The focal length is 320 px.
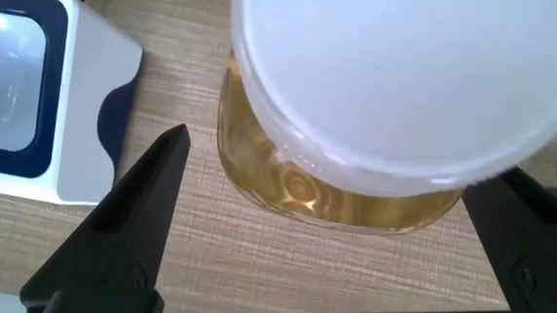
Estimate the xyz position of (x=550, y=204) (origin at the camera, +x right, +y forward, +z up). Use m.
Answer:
(0.068, 0.077, -0.012)

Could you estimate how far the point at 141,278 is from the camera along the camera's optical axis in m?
0.08

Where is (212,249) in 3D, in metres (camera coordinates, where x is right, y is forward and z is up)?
(-0.042, 0.205, -0.059)

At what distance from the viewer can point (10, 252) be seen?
0.707 feet

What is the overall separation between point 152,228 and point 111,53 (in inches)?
5.28

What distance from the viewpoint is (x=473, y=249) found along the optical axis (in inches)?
7.66

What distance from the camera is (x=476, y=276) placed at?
0.634ft

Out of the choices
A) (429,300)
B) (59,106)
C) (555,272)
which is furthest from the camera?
(429,300)

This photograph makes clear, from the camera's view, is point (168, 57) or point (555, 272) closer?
point (555, 272)

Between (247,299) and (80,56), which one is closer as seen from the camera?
(80,56)

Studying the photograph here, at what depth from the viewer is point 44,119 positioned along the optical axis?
0.16m

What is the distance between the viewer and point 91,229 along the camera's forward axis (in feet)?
0.25

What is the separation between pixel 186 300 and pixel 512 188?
18.9cm

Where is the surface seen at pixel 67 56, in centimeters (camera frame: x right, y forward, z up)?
(-10.3, 15.6, 4.9)

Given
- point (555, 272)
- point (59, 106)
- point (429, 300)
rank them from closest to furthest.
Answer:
point (555, 272) → point (59, 106) → point (429, 300)

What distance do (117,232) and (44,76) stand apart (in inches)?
5.02

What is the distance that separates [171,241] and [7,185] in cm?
9.0

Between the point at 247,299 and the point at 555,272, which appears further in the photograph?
the point at 247,299

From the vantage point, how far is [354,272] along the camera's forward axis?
198 millimetres

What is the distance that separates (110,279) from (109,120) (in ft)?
0.48

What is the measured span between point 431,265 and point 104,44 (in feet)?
0.76

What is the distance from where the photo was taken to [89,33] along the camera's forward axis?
0.16 m

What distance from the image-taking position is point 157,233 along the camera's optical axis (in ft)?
0.30
